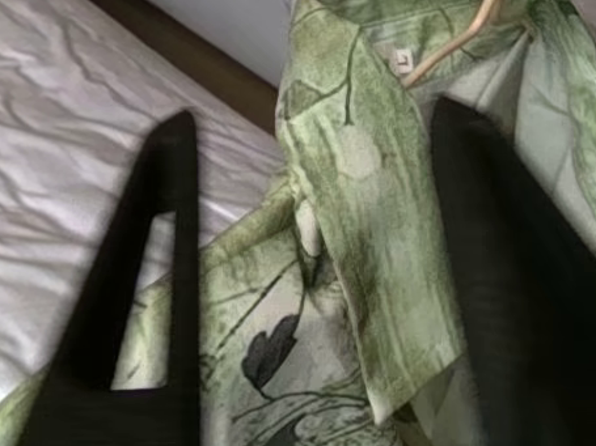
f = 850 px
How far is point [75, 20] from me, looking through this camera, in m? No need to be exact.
0.96
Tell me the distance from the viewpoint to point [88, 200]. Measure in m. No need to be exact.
0.71
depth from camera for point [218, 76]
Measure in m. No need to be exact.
1.72
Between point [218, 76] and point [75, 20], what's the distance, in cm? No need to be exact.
77
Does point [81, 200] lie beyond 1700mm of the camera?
Nope.
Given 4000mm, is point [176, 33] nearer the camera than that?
Yep.
